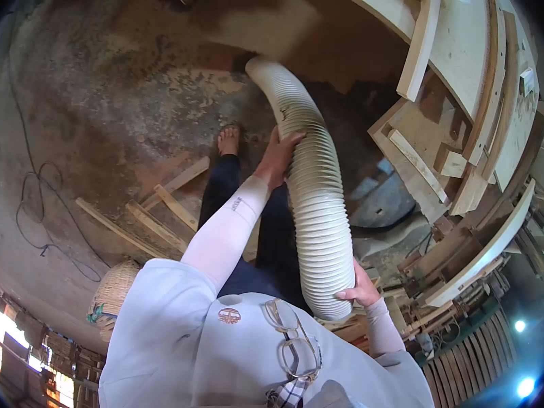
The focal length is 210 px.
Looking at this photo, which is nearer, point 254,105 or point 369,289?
point 369,289

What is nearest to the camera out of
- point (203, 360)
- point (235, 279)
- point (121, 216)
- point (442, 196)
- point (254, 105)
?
point (203, 360)

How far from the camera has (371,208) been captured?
1527 mm

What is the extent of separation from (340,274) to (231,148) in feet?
2.736

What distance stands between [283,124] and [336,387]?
0.532m

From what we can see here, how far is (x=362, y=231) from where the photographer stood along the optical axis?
1.795 metres

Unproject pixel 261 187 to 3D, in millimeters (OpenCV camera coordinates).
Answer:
(-21, -34, 416)

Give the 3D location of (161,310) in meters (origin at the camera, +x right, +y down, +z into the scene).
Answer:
(-0.137, 0.133, 0.209)

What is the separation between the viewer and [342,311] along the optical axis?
1.555ft

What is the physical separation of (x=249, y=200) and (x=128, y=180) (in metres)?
1.128

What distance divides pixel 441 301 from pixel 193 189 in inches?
61.47

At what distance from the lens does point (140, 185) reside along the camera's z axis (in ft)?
3.723

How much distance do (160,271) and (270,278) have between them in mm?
374

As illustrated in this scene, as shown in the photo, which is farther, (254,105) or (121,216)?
(121,216)

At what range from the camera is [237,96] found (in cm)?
94.3

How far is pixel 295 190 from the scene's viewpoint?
434 mm

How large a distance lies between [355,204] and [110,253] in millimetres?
2116

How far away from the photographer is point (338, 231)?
16.63 inches

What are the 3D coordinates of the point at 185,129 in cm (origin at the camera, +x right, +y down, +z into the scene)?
(-45.7, -39.7, 99.2)

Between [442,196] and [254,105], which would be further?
[254,105]

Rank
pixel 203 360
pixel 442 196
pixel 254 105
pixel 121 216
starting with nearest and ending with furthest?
1. pixel 203 360
2. pixel 442 196
3. pixel 254 105
4. pixel 121 216

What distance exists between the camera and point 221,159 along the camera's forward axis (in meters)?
1.053

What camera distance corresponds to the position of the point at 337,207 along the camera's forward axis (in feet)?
1.423
